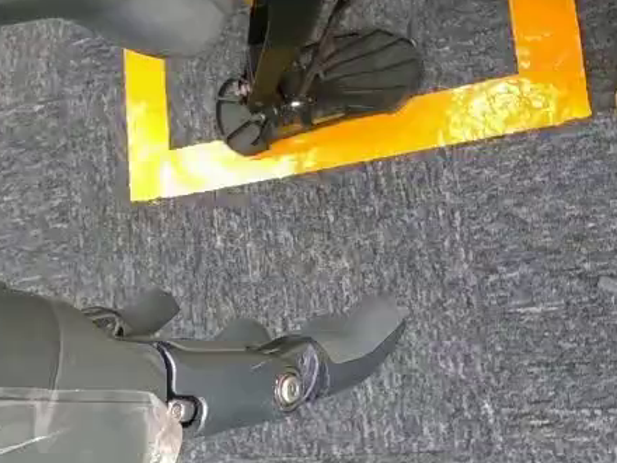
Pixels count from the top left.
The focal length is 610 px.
(1) How far does the point at column 345, row 264 lie from the point of view of this shot?
1) 140.1 centimetres
2) 68.4 centimetres
Solution: 2) 68.4 centimetres
(2) From the camera, how far is the point at column 556, row 225?
1) 28.7 centimetres
2) 137.3 centimetres
3) 62.8 centimetres
Solution: 3) 62.8 centimetres
(3) I'd like to know the distance between the point at column 377, row 148 and the point at column 345, row 264.
1) 13.5 centimetres
2) 7.4 centimetres
Solution: 1) 13.5 centimetres
(4) I'd like the distance from the camera to the point at column 533, row 86.
1) 64.9 centimetres
2) 125.7 centimetres
Solution: 1) 64.9 centimetres
(5) Tell me the distance between the camera and the point at column 377, row 148.
1) 139.0 centimetres
2) 68.9 centimetres
Solution: 2) 68.9 centimetres
